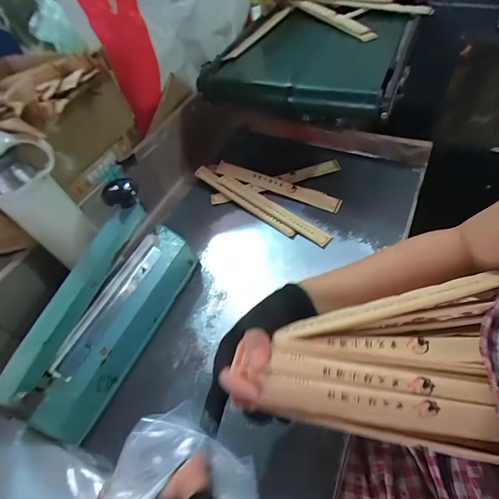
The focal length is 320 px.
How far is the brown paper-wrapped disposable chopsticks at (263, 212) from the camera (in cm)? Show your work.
Opposite edges: (198, 168), (325, 246)
Real span ~ 29.2 cm
Apparent span = sqrt((325 - 198)**2 + (246 - 168)**2) = 149 px
Distance from the camera = focal length * real span / apparent span = 320 * 29.2 / 149 = 62.7 cm
